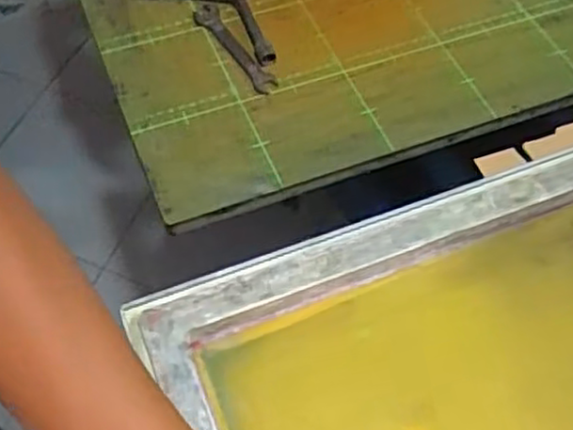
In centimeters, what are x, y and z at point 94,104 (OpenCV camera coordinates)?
(-49.3, -28.3, 179.6)

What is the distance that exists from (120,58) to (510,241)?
37.7 centimetres

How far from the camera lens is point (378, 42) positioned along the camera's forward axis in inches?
25.97

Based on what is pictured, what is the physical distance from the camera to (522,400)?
0.48m

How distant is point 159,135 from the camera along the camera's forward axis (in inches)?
23.36

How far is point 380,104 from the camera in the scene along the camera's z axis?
0.62m

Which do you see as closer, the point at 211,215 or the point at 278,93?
the point at 211,215

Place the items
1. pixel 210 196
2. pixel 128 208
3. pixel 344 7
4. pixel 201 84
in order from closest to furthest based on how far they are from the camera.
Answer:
pixel 210 196, pixel 201 84, pixel 344 7, pixel 128 208

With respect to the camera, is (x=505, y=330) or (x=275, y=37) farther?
(x=275, y=37)

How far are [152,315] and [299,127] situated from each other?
0.22 metres

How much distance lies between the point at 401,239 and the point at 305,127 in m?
0.15

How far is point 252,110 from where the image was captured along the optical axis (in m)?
0.61

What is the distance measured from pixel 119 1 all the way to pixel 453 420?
1.590 feet

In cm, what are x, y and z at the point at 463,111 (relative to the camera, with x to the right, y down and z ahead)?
(15.5, -9.1, 61.9)

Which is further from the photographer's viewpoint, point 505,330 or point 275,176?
point 275,176

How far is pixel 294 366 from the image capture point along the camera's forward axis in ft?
1.62

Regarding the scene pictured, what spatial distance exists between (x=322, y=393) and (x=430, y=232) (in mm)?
139

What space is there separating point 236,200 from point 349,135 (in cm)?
11.6

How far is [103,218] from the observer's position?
157.9 cm

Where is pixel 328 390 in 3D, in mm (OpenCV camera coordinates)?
(29, 119, 486)

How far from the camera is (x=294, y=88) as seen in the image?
0.63 m

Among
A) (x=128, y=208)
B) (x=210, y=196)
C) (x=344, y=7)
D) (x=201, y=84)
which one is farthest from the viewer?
(x=128, y=208)

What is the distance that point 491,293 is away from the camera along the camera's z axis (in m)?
0.52
